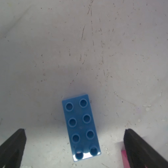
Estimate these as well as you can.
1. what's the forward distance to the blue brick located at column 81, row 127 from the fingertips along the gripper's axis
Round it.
Roughly 2 centimeters.
